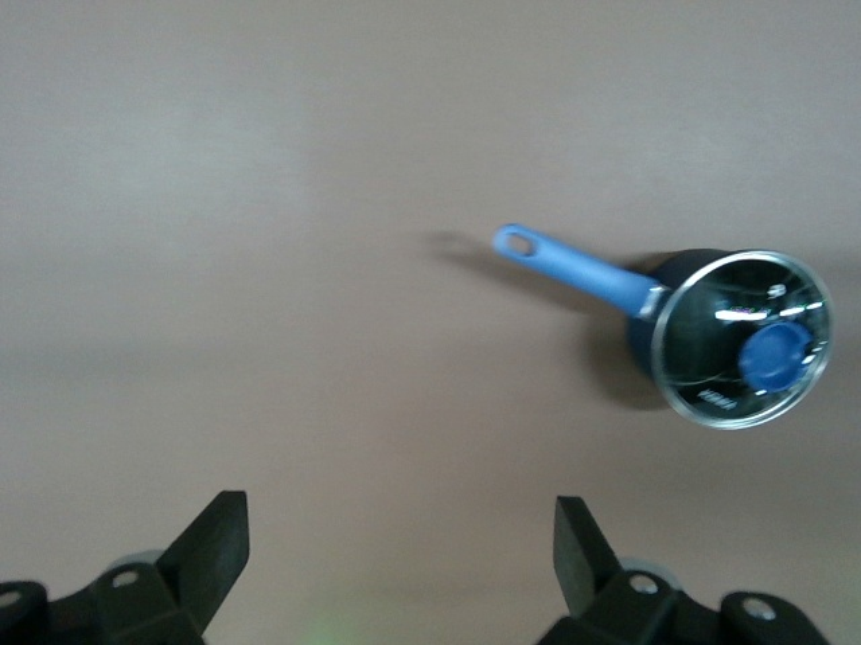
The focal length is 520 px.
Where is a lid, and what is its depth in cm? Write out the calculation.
Location: (743, 332)
Edges: (741, 251), (741, 427)
Span in the image = 427 - 251 = 176 px
Actual span ≈ 17.0 cm
Depth = focal length * actual span / span in the image = 520 * 17.0 / 176 = 50.2 cm
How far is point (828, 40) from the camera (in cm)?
50.7
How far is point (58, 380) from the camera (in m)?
0.545
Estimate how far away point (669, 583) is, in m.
0.104
